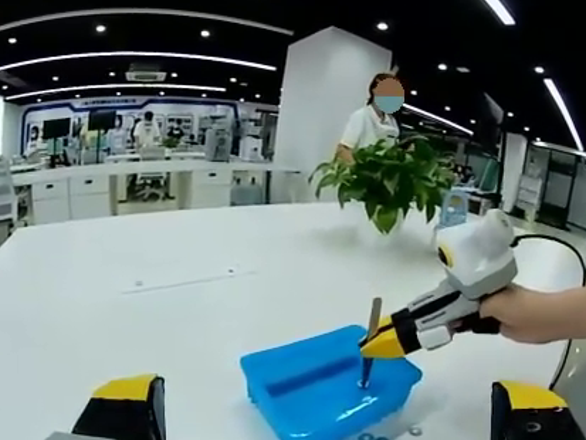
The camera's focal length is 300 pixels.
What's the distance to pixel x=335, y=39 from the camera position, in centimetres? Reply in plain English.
The distance from the camera to pixel x=335, y=39 is 264.7 centimetres.
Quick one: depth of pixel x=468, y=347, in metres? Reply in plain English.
Looking through the camera, pixel x=468, y=347 is about 0.389 metres away.
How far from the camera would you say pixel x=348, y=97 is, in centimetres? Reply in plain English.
The camera is separated from pixel x=348, y=97 by 286.4 centimetres.
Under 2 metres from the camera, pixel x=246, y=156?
No
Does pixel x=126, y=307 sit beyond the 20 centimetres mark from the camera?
Yes
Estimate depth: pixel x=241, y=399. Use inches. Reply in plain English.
The z-distance from the camera to pixel x=241, y=399 is 11.5 inches.
